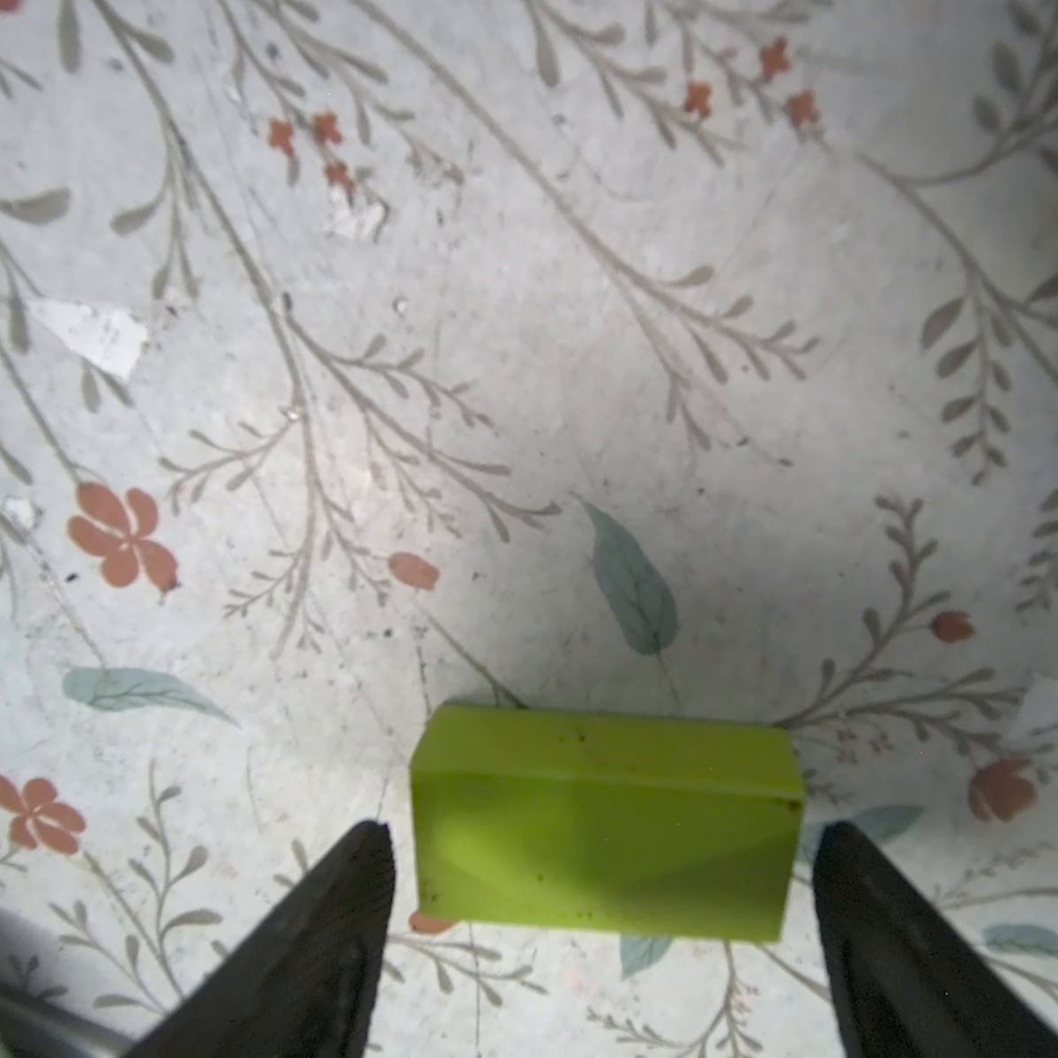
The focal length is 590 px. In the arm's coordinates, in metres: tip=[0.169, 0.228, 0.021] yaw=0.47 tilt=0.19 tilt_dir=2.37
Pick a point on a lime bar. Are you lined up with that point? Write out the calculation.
Lime bar: pixel (606, 796)
Going straight down, the gripper lands at: (599, 854)
Gap right in the picture ≈ 0.001 m
Gap up in the picture ≈ 0.013 m
Picture right, in the arm's axes = (cos(yaw), sin(yaw)) = (cos(0.47), sin(0.47)) = (0.892, 0.453)
Picture up, in the arm's axes = (-sin(yaw), cos(yaw)) = (-0.453, 0.892)
Move = gap right × picture right + gap up × picture up = 0.001 × (0.892, 0.453) + 0.013 × (-0.453, 0.892) = (-0.005, 0.012) m
Target = tip + move = (0.169, 0.228) + (-0.005, 0.012) = (0.164, 0.240) m
Length of the move = √((-0.005)² + 0.012²) = 0.013 m
Lined up (within 0.02 m)? 0.013 < 0.02, so yes
